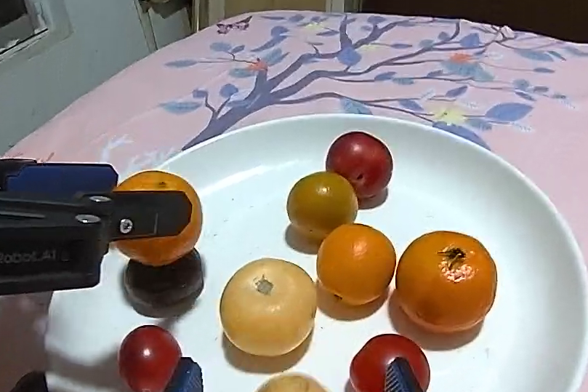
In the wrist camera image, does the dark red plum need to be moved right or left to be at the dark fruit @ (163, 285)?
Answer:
left
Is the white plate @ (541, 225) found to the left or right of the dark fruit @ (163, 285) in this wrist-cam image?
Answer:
right
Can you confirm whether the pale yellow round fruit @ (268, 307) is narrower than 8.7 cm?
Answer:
yes
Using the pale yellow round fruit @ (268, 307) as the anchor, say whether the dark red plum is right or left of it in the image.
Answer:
right
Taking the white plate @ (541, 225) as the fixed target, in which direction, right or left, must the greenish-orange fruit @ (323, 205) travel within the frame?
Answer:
right
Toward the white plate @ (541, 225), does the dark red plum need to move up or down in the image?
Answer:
down
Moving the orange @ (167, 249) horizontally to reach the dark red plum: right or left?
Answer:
right
